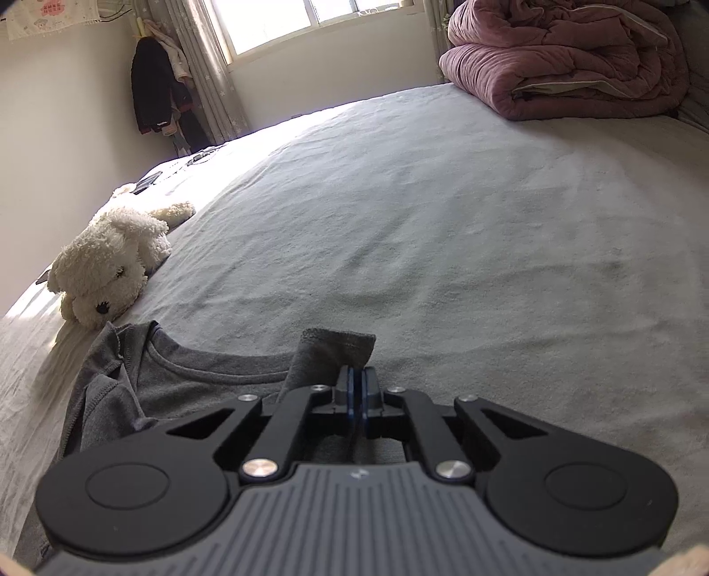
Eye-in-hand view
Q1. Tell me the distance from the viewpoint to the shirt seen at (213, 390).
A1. About 20.0 cm from the camera.

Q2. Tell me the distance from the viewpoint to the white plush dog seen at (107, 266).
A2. About 30.3 cm from the camera.

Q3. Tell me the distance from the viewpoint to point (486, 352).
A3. About 16.8 cm from the camera.

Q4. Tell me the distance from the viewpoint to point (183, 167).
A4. About 113.6 cm from the camera.

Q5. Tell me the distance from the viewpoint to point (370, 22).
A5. About 158.2 cm from the camera.

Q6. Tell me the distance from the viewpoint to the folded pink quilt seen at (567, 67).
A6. About 39.7 cm from the camera.

